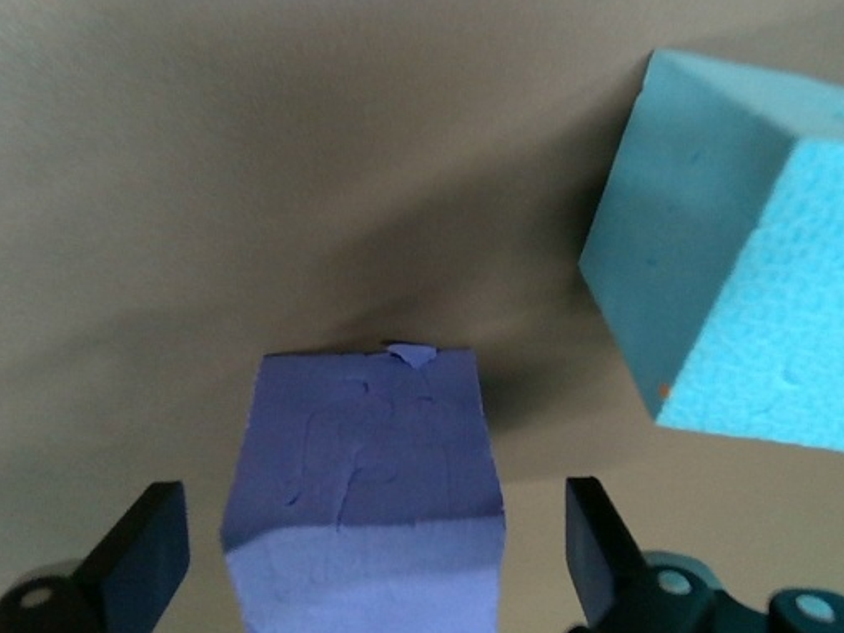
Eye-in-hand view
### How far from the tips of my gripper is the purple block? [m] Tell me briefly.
The straight-line distance between the gripper tips and the purple block is 0.025 m.

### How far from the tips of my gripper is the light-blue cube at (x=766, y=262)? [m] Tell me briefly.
The straight-line distance between the gripper tips and the light-blue cube at (x=766, y=262) is 0.107 m.

